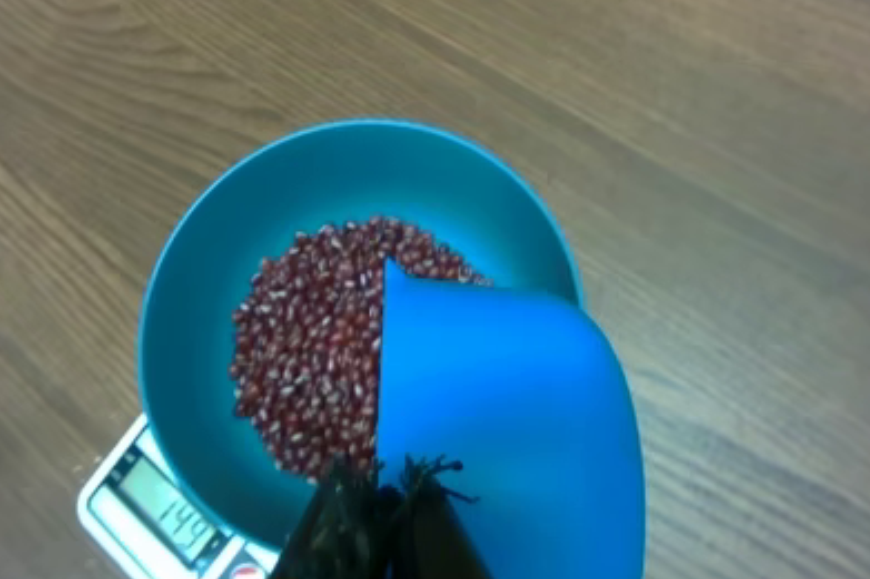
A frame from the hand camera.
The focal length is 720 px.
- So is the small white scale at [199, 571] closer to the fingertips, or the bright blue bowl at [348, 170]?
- the bright blue bowl
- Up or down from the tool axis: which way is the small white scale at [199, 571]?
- down
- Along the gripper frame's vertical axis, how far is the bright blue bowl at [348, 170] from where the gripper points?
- 3.1 cm down
